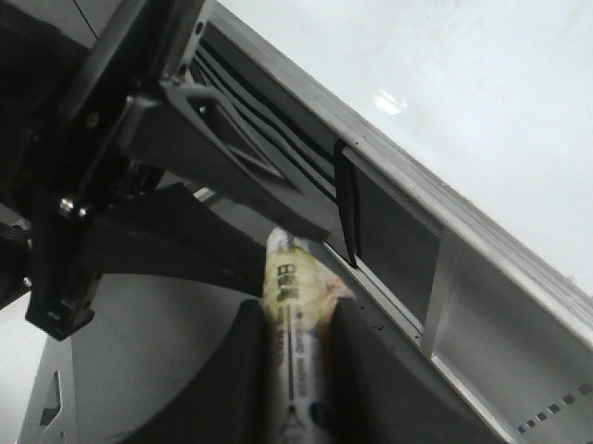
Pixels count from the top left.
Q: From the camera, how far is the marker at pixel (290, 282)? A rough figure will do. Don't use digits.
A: eleven centimetres
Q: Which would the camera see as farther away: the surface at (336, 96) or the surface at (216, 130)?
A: the surface at (336, 96)
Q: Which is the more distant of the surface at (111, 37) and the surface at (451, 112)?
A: the surface at (451, 112)
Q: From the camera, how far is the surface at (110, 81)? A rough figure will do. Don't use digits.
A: fourteen centimetres
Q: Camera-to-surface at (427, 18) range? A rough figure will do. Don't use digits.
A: twenty-eight centimetres
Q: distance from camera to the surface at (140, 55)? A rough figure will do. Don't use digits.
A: fifteen centimetres
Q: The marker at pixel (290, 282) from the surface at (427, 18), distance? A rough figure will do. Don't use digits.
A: twenty-four centimetres
